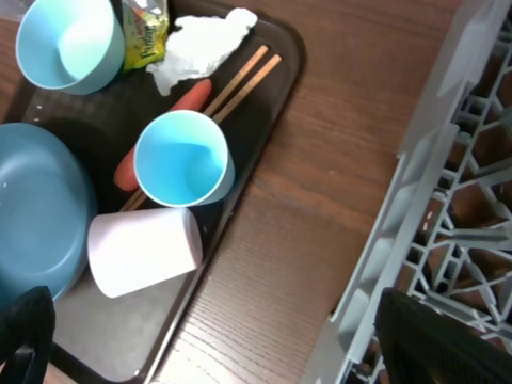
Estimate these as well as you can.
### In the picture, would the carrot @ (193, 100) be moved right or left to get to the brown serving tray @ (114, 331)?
Left.

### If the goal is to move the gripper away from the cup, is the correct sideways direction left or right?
Right.

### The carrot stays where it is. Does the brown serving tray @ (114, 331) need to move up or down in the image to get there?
Up.

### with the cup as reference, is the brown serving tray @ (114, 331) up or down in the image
Down.

